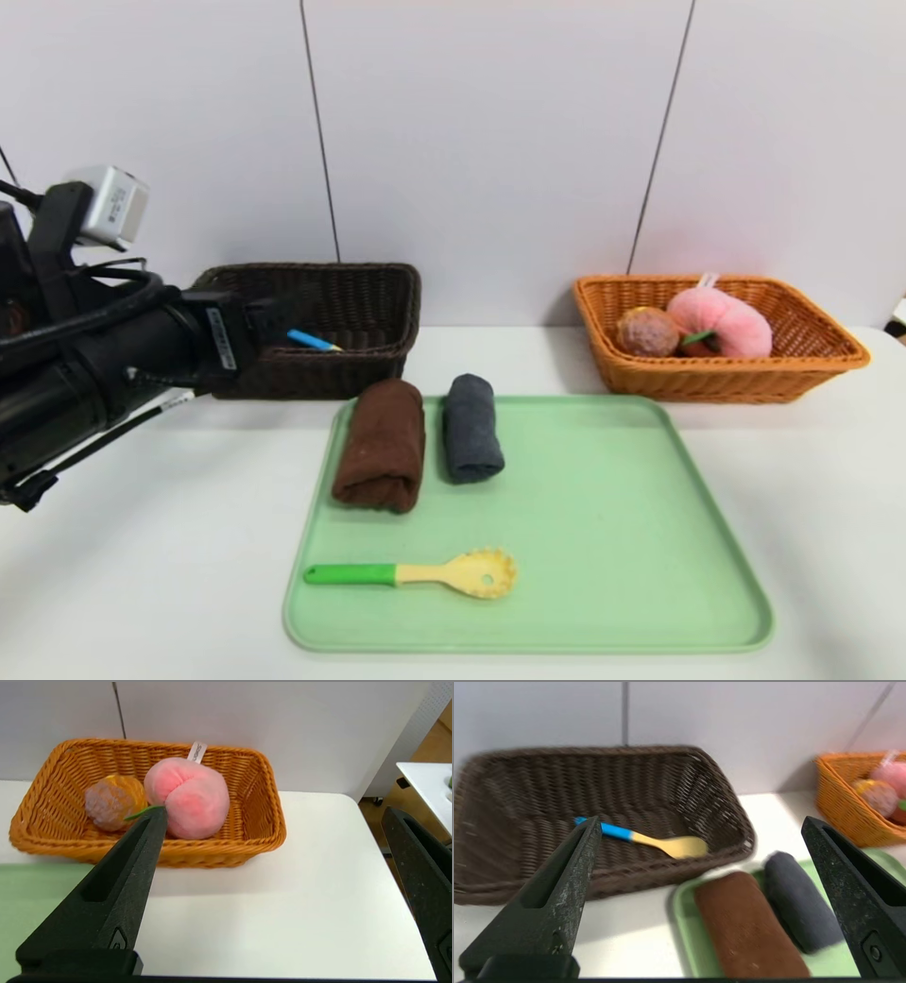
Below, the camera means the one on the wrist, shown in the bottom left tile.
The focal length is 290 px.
A gripper closing on the brown round food located at (113,800) needs an opening of about 3.0in.
The image puts the side table located at (429,787) at a depth of 42.8in.
